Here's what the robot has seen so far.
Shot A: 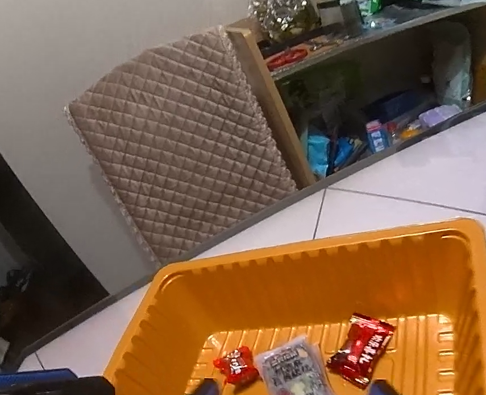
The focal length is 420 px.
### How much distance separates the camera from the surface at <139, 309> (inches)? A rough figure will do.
The scene depth at the surface at <139, 309> is 14 inches.

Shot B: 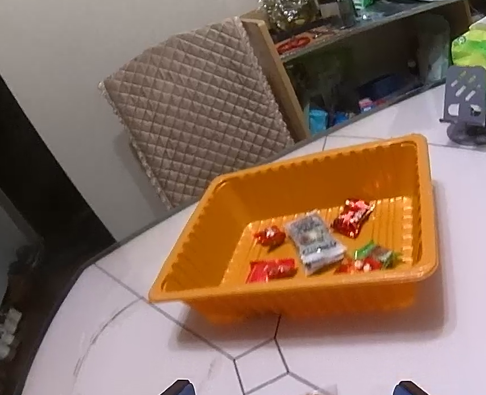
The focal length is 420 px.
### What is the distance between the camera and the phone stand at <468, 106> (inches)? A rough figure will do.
The camera is separated from the phone stand at <468, 106> by 19 inches.

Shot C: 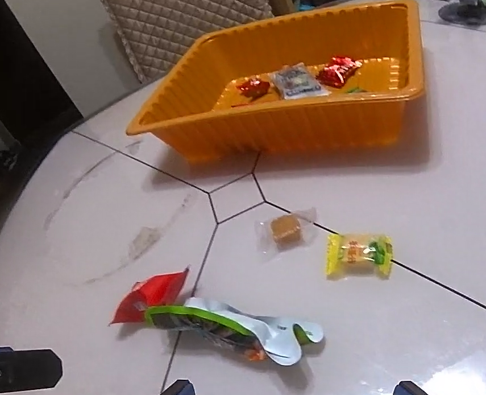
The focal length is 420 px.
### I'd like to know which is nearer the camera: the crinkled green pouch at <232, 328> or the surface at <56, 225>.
Out of the crinkled green pouch at <232, 328> and the surface at <56, 225>, closest to the camera is the crinkled green pouch at <232, 328>.

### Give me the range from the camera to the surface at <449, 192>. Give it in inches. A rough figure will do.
The distance between the camera and the surface at <449, 192> comes out to 12 inches.

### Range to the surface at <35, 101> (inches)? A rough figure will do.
The image puts the surface at <35, 101> at a depth of 112 inches.

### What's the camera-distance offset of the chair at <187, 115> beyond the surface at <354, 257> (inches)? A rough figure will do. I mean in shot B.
The chair at <187, 115> is more remote from the camera than the surface at <354, 257> by 32 inches.

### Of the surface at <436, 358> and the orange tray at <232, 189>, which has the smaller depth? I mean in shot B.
For the surface at <436, 358> versus the orange tray at <232, 189>, closer to the camera is the surface at <436, 358>.

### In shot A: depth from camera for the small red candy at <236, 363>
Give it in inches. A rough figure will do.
The distance between the lens and the small red candy at <236, 363> is 12 inches.

